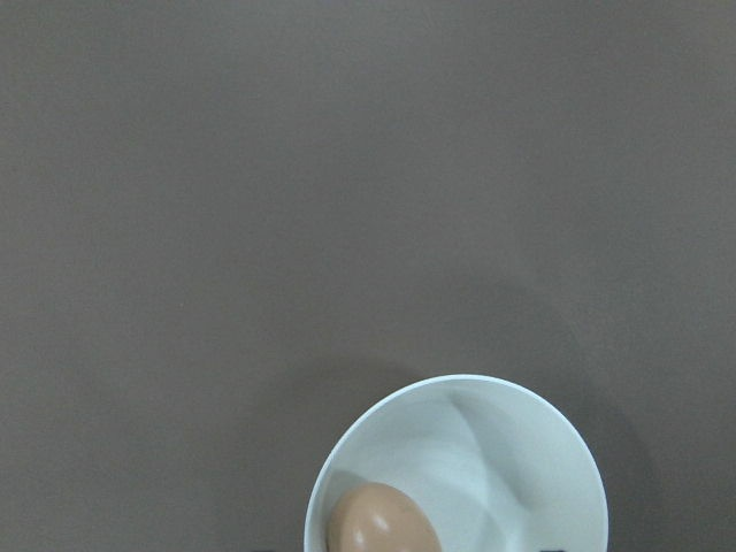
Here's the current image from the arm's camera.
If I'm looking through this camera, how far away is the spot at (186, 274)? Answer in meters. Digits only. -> 0.244
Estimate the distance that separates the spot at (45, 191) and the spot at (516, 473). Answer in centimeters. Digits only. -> 25.1
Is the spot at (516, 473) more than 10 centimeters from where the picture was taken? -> Yes
